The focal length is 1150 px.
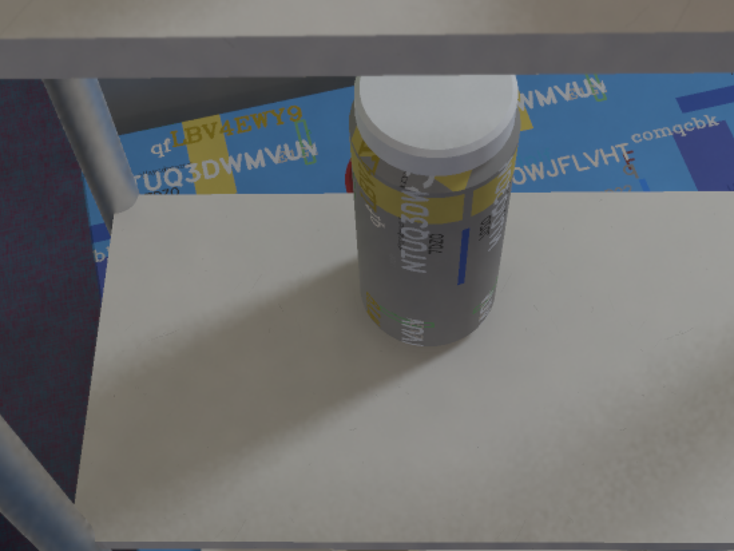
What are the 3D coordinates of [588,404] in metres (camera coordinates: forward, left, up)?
(0.501, -0.097, -0.056)

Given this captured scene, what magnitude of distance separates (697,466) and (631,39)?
1.073ft

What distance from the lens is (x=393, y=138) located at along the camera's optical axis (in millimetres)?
387

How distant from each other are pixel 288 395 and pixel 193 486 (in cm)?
5.7

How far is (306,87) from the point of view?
103.3 centimetres

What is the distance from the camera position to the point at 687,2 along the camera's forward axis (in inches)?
7.82

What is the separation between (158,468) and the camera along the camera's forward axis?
1.615ft

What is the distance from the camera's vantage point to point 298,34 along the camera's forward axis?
198mm

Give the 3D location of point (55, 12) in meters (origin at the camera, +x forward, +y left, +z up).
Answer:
(0.201, 0.055, 0.046)

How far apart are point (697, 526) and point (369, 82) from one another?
23.0cm

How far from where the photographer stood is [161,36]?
0.198m

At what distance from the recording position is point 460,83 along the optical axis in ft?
1.302

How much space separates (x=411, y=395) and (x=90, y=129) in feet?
0.592

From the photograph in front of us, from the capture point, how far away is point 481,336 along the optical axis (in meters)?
0.518

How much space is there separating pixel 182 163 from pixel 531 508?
56.5cm

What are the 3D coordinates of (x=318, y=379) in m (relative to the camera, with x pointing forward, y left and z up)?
(0.510, 0.021, -0.046)

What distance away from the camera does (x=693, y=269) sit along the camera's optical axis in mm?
531
